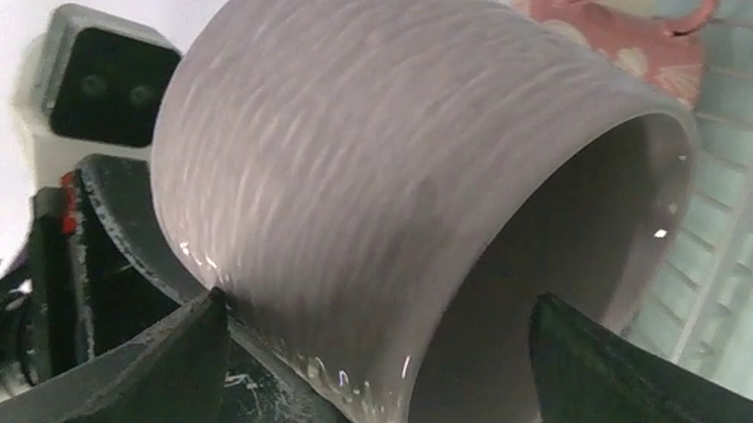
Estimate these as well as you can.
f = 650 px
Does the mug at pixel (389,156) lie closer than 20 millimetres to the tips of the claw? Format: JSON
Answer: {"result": false}
